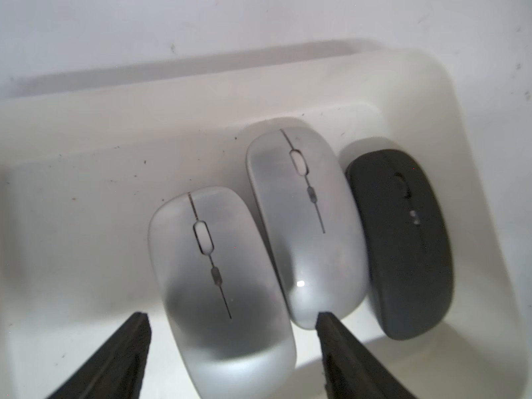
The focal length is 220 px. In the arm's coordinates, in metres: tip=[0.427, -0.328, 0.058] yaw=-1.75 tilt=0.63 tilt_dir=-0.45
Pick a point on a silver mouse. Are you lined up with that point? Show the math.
Silver mouse: pixel (216, 277)
Going straight down, the gripper lands at: (231, 313)
Error right in the picture: about -0.008 m
Error up in the picture: about 0.015 m
Picture right, in the arm's axes = (cos(yaw), sin(yaw)) = (cos(-1.75), sin(-1.75)) = (-0.178, -0.984)
Picture up, in the arm's axes = (-sin(yaw), cos(yaw)) = (0.984, -0.178)
Move = error right * picture right + error up * picture up = -0.008 * (-0.178, -0.984) + 0.015 * (0.984, -0.178) = (0.016, 0.005) m
New position = tip + move = (0.427, -0.328) + (0.016, 0.005) = (0.443, -0.323) m
Distance to move = sqrt(0.016^2 + 0.005^2) = 0.017 m
Lined up (within 0.02 m)? 0.017 < 0.02, so yes
